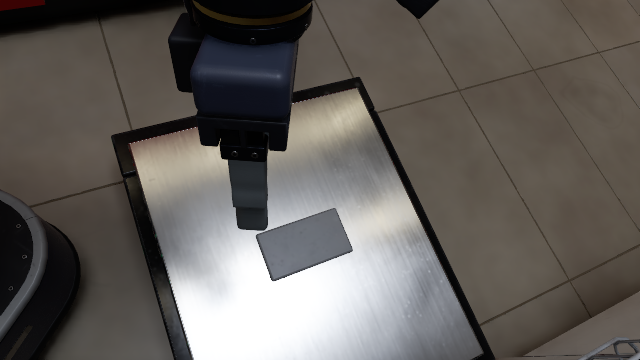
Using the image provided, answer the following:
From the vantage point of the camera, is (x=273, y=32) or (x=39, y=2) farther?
(x=39, y=2)

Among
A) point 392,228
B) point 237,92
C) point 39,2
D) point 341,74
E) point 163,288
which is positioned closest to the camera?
point 237,92

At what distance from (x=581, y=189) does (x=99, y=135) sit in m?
1.34

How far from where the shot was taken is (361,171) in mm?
968

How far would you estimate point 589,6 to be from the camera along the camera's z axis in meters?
1.63

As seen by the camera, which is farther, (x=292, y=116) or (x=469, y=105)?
(x=469, y=105)

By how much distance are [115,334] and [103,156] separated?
41.3 cm

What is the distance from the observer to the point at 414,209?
3.159ft

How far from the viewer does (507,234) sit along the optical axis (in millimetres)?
1170

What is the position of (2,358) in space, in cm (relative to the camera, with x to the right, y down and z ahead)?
(-50.1, 28.1, 67.8)

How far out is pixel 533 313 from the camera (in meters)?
1.09

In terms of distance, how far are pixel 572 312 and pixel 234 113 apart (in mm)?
1204

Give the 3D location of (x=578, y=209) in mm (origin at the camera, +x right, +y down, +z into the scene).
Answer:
(752, 86, 1251)

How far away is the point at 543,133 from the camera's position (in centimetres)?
133.8

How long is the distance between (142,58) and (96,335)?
70.2 centimetres

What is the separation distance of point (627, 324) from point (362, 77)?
0.87 meters

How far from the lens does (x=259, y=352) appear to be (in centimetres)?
78.9

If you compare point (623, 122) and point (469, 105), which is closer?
point (469, 105)

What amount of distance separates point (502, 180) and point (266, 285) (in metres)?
0.77

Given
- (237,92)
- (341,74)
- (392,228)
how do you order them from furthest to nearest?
(341,74), (392,228), (237,92)

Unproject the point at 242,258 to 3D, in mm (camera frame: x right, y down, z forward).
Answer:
(-152, 154, 843)

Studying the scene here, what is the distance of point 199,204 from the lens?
2.832 ft

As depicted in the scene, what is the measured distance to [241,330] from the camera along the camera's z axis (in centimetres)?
79.6
